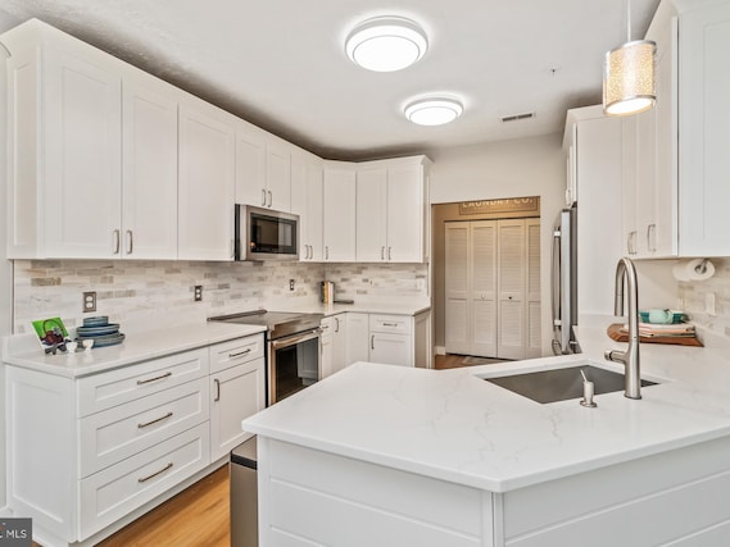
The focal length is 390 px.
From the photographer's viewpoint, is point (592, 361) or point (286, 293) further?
point (286, 293)

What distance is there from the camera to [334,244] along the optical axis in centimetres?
408

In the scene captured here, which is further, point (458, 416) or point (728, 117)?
point (728, 117)

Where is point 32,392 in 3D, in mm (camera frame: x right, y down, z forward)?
(-1518, 545, 1722)

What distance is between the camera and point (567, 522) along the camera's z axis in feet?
2.88

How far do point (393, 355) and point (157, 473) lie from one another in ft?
7.11

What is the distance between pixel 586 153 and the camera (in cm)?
265

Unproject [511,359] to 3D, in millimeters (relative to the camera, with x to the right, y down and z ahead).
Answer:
(1905, 1124, 5113)

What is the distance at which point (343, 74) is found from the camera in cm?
249

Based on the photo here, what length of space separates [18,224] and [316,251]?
94.4 inches

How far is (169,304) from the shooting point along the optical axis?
2.62 m

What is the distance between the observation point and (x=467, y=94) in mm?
2800

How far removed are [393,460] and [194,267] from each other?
2.43 m

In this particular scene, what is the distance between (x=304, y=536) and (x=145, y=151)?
209 cm

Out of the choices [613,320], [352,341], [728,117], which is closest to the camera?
[728,117]

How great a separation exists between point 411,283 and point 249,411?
2.32 metres

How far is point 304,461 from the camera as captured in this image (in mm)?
1005

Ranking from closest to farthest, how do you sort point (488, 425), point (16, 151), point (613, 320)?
point (488, 425)
point (16, 151)
point (613, 320)

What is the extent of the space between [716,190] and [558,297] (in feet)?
4.82

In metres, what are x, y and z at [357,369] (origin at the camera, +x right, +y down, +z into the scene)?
(-0.03, 0.39, 1.55)

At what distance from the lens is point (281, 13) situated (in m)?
1.85

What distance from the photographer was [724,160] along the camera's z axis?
147 cm

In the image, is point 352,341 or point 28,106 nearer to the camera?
point 28,106
